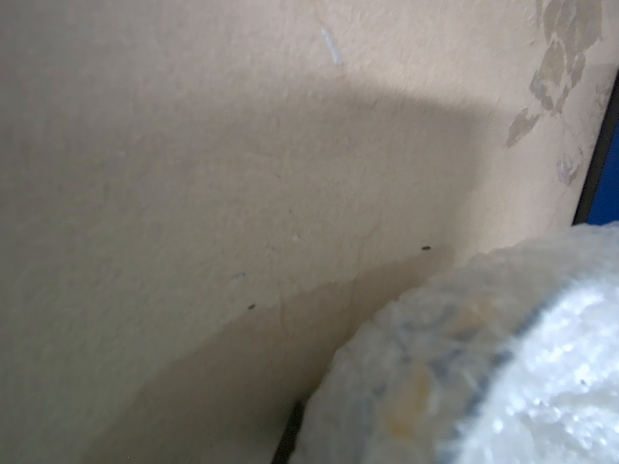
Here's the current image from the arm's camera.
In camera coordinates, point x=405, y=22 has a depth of 0.08 m.
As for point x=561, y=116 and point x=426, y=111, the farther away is point x=561, y=116.
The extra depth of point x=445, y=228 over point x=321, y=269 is 0.03 m.
